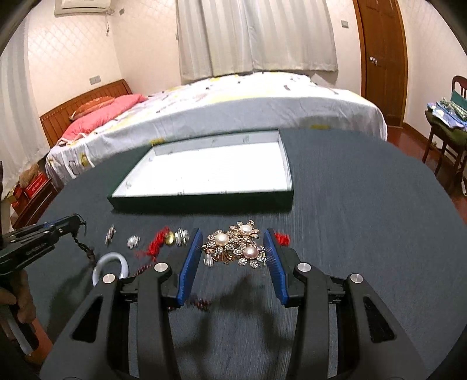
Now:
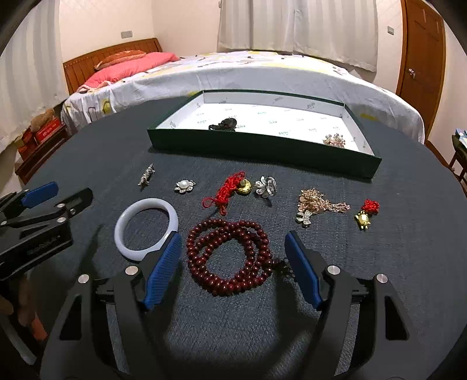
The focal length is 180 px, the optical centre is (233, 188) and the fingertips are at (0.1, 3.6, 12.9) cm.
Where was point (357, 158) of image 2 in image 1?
[271, 196]
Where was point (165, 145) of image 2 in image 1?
[122, 208]
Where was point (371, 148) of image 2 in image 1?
[291, 177]
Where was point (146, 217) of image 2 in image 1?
[110, 267]
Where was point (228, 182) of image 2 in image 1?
[158, 237]
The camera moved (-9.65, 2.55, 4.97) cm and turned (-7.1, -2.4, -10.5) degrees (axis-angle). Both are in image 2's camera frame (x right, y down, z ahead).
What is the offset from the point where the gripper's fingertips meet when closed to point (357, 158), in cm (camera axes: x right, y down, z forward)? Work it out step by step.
Match in image 1: (271, 196)
Lens distortion: too large to triangulate
Estimated depth ≈ 17.7 cm
Right of the camera ≈ 15.0 cm
Down from the camera ≈ -3.6 cm
Offset = (right, down, depth) − fingertips = (15.0, -3.6, 17.7) − (0.1, 3.6, 12.9) = (14.9, -7.2, 4.8) cm
If I closed now, would that point be between the fingertips? no
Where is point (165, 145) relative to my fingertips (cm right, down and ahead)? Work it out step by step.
Match in image 1: (122, 208)
Lens distortion: too large to triangulate
Estimated depth ≈ 25.3 cm
Right of the camera ≈ -10.3 cm
Down from the camera ≈ -6.5 cm
Offset = (right, down, depth) − fingertips = (-10.3, -6.5, 25.3) − (0.1, 3.6, 12.9) = (-10.4, -10.1, 12.4) cm
If I closed now, would that point be between the fingertips? no
